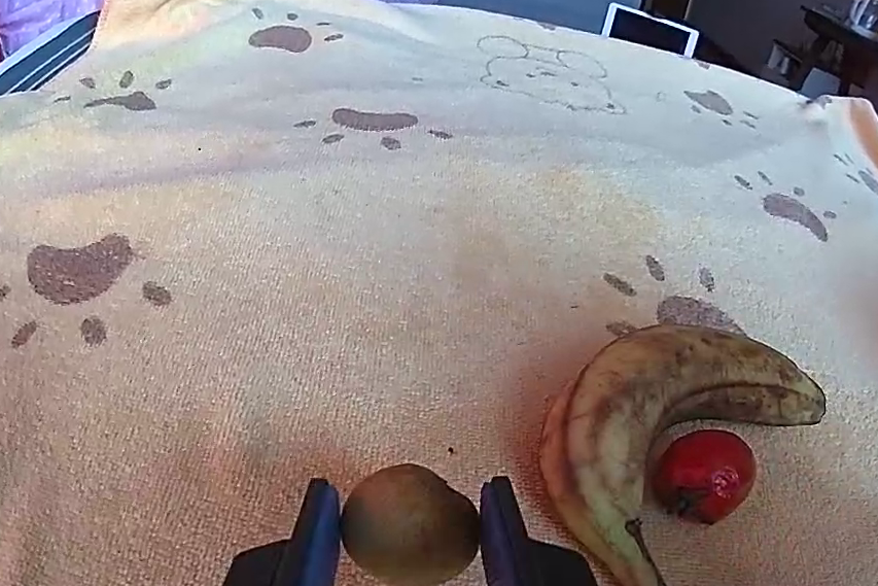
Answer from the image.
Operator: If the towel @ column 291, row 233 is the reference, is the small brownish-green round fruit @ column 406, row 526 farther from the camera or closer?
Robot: closer
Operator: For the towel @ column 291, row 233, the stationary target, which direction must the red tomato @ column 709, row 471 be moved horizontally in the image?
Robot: left
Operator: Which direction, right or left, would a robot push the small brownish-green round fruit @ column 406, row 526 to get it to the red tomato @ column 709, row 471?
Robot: right
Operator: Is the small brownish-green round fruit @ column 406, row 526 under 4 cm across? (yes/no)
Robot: yes
